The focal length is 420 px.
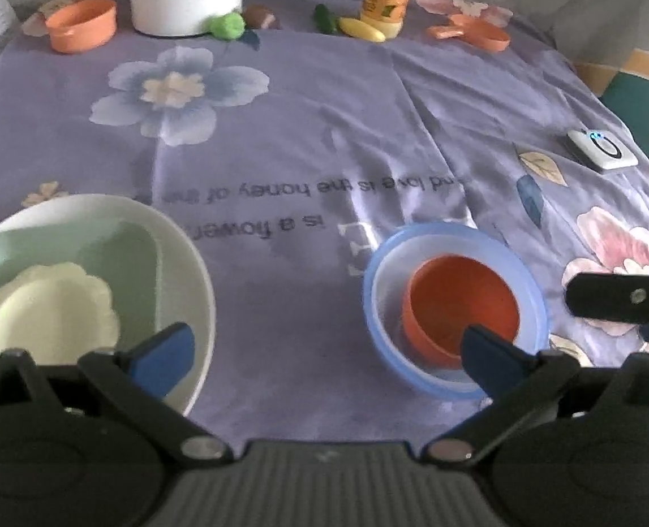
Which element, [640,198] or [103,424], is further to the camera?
[640,198]

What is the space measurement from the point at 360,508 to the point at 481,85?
47.6 cm

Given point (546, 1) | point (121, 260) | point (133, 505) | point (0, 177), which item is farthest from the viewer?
point (546, 1)

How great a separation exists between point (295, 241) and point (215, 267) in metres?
0.05

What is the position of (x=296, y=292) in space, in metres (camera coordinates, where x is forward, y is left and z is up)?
(0.246, 0.017, -0.017)

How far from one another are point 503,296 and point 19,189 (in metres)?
0.35

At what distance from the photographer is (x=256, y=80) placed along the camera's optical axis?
37.4cm

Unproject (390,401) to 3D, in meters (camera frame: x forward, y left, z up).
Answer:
(0.214, -0.035, -0.074)

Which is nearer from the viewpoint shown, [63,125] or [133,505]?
[133,505]

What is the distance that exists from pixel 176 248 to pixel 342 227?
0.357 feet

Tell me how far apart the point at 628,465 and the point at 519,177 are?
0.33m

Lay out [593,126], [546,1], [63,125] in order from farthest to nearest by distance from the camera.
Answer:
1. [546,1]
2. [593,126]
3. [63,125]

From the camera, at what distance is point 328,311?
24.2 cm

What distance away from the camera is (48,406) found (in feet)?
0.21

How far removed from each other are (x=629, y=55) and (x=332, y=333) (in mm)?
689

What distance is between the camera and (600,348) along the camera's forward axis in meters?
0.24

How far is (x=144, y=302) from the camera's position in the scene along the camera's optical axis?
210 millimetres

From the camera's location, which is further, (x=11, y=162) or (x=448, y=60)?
(x=448, y=60)

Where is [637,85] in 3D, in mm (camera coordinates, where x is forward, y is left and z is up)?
(503, -521, 279)

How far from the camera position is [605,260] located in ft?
0.95

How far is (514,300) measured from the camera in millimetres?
216

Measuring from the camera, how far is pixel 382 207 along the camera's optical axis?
294 mm

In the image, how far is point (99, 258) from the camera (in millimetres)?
227
